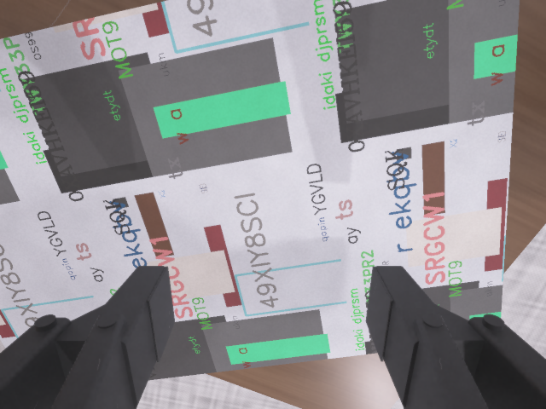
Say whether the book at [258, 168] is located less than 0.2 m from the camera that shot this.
yes
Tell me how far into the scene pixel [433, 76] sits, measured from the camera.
Its depth is about 0.118 m.
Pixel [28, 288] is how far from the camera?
That's 0.155 m.
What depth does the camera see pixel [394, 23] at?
Pixel [394, 23] sits about 0.112 m away.
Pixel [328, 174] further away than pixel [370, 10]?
yes
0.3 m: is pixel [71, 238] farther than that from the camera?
no
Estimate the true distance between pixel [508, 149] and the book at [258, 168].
~0.094 m
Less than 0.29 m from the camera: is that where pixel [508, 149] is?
yes
